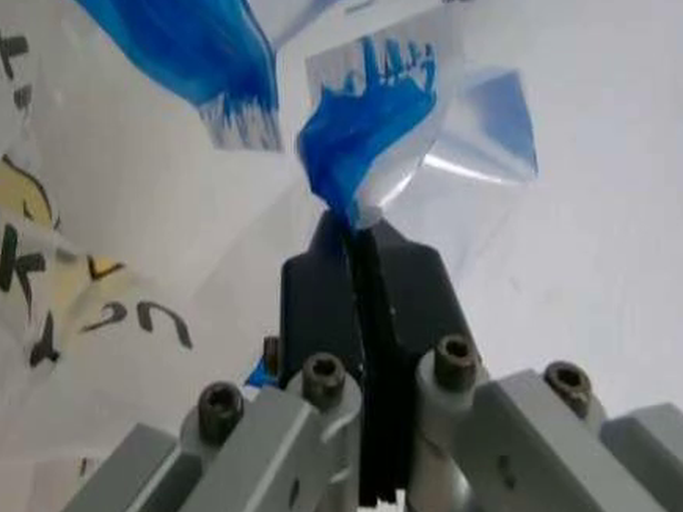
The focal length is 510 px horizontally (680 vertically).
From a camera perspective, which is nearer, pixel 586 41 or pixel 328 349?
pixel 328 349

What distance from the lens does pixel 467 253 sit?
0.326 meters

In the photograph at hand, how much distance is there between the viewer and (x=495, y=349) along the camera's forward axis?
12.63 inches

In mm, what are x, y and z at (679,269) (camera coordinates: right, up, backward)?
(187, -5, -305)

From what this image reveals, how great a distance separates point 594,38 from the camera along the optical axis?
31.8 cm

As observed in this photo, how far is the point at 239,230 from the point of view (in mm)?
356

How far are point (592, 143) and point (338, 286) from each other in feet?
0.859

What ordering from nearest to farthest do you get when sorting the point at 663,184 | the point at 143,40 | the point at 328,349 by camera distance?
the point at 328,349 → the point at 143,40 → the point at 663,184

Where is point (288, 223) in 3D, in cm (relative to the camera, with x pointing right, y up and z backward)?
(-3.8, 1.7, -35.0)

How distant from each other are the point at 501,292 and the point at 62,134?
1.089ft

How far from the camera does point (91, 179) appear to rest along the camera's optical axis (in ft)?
1.235

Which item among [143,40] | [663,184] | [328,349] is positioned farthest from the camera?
[663,184]

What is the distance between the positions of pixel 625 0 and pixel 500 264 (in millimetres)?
138

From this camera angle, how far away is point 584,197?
31.5 cm

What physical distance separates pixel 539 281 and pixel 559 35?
0.113m

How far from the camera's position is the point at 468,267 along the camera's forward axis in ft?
1.068

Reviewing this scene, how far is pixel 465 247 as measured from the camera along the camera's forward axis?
32.6 centimetres

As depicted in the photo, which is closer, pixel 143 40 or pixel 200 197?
pixel 143 40

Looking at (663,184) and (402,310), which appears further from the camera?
(663,184)

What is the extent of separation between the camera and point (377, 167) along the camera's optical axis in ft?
0.419

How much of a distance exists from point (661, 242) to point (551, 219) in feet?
0.190

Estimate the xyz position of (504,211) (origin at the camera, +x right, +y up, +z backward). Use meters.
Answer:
(0.098, 0.021, -0.323)

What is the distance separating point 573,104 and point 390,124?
23.2 centimetres
